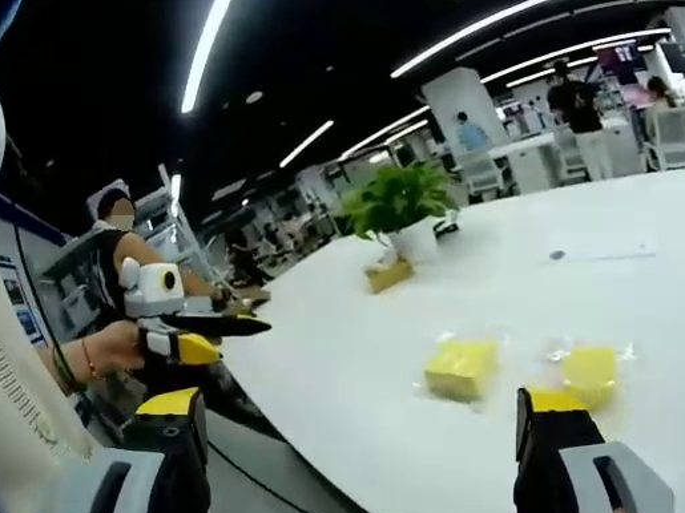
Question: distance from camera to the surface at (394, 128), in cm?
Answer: ~498 centimetres.

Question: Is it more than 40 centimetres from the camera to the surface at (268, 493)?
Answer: No.

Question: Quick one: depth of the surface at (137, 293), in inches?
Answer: ~11 inches.

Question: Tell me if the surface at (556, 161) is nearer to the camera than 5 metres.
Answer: Yes.

